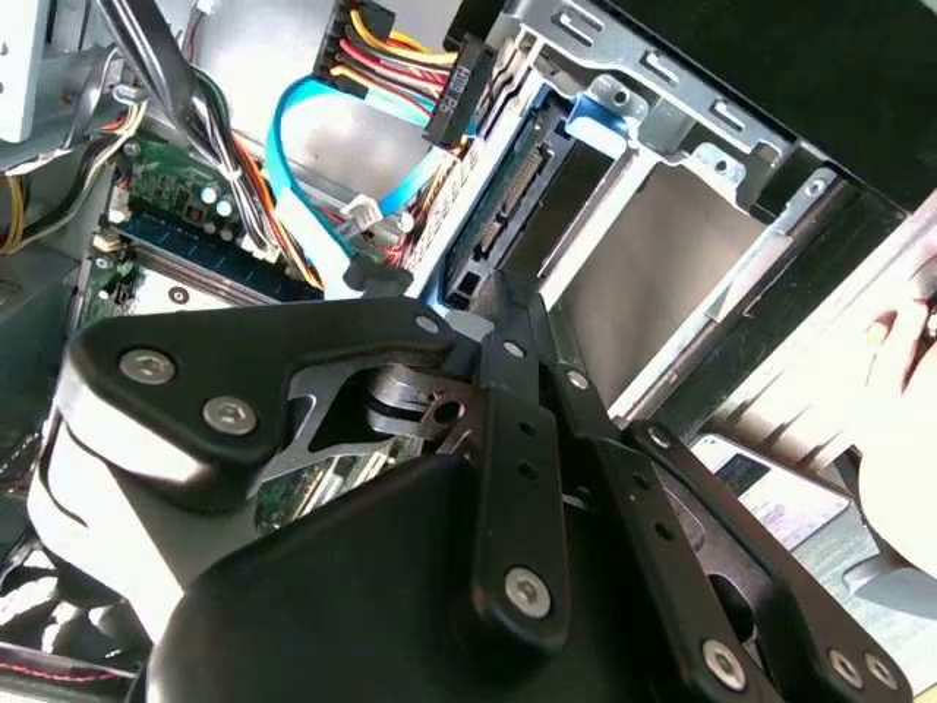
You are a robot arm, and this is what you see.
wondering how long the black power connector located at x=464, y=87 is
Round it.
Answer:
about 2 cm
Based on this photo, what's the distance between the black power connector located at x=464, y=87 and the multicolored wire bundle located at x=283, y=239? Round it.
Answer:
about 17 cm
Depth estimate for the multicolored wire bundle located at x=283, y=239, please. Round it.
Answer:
about 27 cm
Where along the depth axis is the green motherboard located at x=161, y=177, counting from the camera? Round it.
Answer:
about 30 cm
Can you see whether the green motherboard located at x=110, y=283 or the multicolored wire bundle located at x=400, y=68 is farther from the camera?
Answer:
the green motherboard
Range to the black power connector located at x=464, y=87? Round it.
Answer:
about 13 cm
